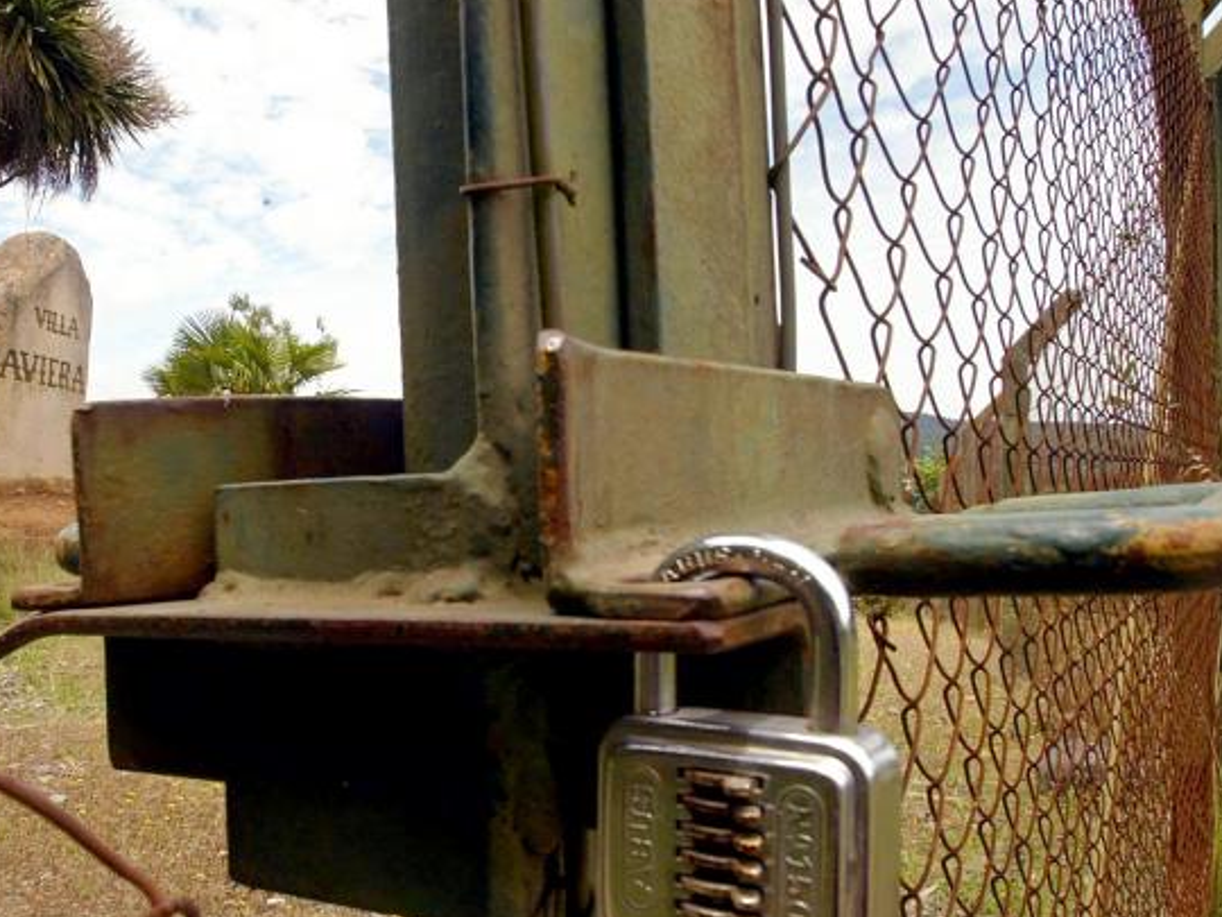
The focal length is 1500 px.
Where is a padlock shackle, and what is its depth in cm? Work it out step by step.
Position in the image: (802, 589)
Edge pixels: (680, 549), (856, 680)
Apparent size = √((856 − 680)² + (680 − 549)²) = 219 px
Actual size ≈ 4.2 cm
Distance = focal length × actual size ÷ apparent size = 1500 × 4.2 ÷ 219 = 28.8 cm
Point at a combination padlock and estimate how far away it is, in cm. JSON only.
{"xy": [756, 804], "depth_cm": 27.8}
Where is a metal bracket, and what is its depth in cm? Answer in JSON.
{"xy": [584, 515], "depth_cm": 28.9}
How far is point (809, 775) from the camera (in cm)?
27.5
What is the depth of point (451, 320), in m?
0.33
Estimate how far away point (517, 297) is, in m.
0.31
